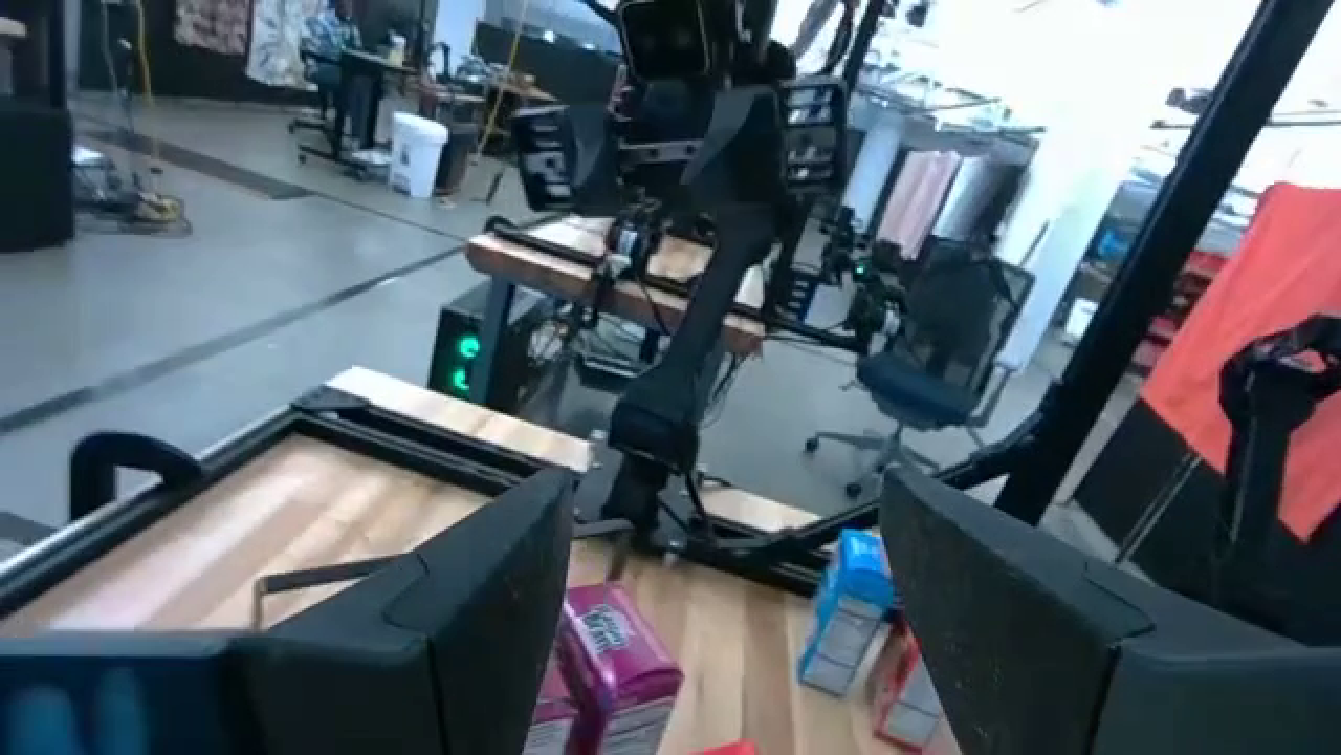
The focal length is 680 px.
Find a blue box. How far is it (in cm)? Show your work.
Location: (853, 596)
Opposite edges: (816, 599), (878, 625)
Size in the image = √((878 − 816)² + (625 − 599)²) = 67 px
Physical size ≈ 5.8 cm
Distance from the camera = focal length × physical size ÷ size in the image = 680 × 5.8 ÷ 67 = 58.9 cm
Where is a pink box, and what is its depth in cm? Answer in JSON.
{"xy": [621, 670], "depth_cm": 32.7}
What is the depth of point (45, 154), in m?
2.752
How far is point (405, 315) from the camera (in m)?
3.357
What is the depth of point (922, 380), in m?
3.016
